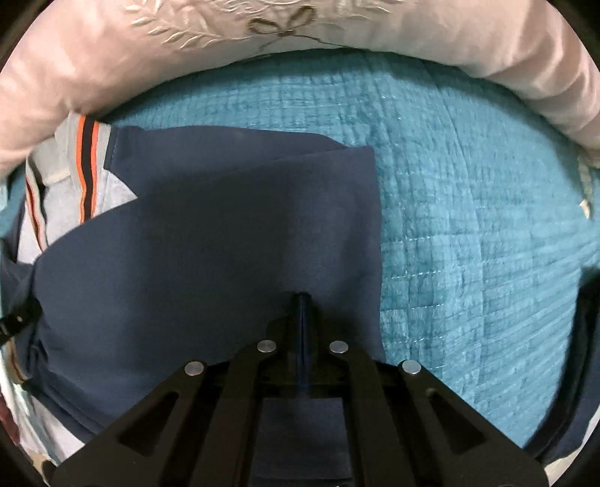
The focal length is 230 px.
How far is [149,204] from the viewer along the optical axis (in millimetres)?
112

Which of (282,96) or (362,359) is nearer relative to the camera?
(362,359)

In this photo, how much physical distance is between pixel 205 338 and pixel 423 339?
0.376 ft

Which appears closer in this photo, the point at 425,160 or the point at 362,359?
the point at 362,359

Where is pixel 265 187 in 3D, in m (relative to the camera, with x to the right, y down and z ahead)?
(-0.018, -0.029, 0.114)

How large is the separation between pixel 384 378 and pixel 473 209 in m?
0.115

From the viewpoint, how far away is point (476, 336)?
106 mm

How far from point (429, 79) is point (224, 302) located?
8.06 inches

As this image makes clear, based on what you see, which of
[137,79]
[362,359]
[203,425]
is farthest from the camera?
[137,79]

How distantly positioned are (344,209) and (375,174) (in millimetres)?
28

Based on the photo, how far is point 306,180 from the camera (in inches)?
4.46

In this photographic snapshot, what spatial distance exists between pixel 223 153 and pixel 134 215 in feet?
0.215

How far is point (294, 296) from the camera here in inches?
4.20

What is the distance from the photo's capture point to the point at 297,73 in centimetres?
12.4

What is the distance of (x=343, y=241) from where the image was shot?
111mm

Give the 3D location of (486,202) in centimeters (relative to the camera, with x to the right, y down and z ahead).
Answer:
(12.4, -2.8, 11.5)

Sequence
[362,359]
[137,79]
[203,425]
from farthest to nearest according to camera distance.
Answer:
[137,79] → [362,359] → [203,425]

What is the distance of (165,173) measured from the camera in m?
0.115

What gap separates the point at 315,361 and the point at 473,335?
0.108 meters

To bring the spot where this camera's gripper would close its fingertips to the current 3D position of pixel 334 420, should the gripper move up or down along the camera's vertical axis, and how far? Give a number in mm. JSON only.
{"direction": "down", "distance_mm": 58}

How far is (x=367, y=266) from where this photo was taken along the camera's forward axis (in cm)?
11.0

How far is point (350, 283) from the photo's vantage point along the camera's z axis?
10.9cm

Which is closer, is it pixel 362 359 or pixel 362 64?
pixel 362 359

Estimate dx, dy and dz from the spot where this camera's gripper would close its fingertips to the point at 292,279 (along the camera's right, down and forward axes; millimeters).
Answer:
(-5, -20, -21)

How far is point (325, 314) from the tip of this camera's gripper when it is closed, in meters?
0.026

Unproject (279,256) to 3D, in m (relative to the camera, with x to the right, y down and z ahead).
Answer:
(-0.010, 0.005, 0.109)

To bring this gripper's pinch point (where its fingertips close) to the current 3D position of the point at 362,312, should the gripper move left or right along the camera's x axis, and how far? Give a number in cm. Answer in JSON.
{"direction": "right", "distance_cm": 2.9}
